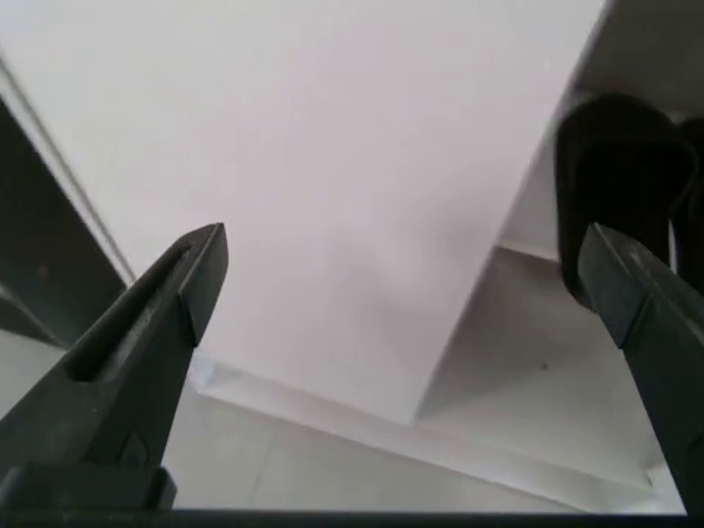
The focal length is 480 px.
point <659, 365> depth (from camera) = 9.3 centimetres
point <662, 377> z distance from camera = 9.2 centimetres
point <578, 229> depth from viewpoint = 33.7 centimetres
